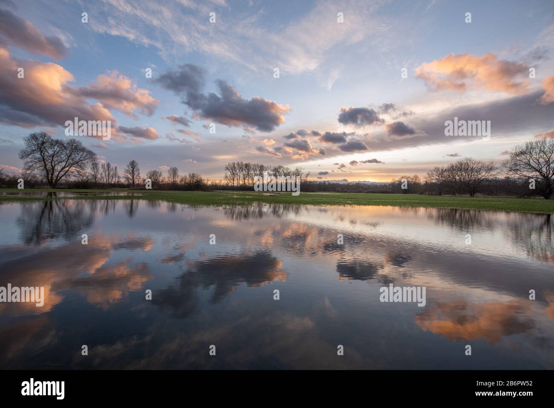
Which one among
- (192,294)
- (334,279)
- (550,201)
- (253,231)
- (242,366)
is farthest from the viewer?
(550,201)

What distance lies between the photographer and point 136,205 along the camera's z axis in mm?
31891

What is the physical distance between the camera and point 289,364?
365cm

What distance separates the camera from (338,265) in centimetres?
861

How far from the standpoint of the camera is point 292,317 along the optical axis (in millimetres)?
4969

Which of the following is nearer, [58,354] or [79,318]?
[58,354]

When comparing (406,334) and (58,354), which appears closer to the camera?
(58,354)

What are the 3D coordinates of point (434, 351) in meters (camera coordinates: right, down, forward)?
(2.66, 2.49, 4.02)

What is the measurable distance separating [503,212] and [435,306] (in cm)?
3598

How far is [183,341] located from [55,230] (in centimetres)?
1478

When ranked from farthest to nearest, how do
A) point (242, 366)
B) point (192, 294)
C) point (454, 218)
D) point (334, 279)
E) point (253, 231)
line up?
point (454, 218), point (253, 231), point (334, 279), point (192, 294), point (242, 366)

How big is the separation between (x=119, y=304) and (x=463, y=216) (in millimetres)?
30828

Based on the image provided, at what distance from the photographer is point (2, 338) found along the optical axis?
412 cm

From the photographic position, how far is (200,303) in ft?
18.2

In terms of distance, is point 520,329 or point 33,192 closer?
point 520,329

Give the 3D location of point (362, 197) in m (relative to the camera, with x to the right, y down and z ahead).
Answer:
(25.77, -1.92, 71.25)

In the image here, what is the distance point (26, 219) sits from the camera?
56.9ft

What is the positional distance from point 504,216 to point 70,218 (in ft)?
138

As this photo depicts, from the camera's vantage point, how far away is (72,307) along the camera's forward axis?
5242 millimetres

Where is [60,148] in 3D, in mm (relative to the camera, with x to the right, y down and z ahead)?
(-65411, -16756, 71812)

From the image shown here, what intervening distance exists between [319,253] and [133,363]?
7.75m

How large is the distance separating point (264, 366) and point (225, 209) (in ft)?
82.8
